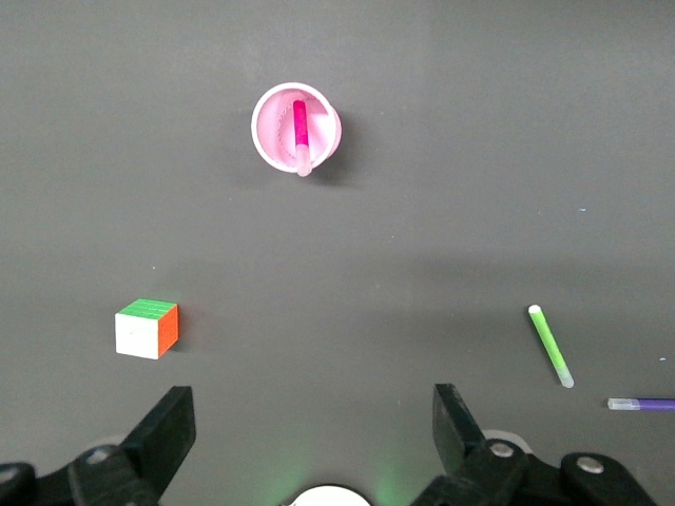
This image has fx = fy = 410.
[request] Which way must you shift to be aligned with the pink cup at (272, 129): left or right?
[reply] Going by the photo, left.
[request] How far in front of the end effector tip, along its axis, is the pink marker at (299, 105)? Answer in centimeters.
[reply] Estimated 32.8 cm.
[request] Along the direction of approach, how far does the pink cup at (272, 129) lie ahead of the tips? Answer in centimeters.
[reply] Approximately 33.8 cm.
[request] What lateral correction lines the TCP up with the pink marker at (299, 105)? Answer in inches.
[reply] Close to 1.5 in to the left.
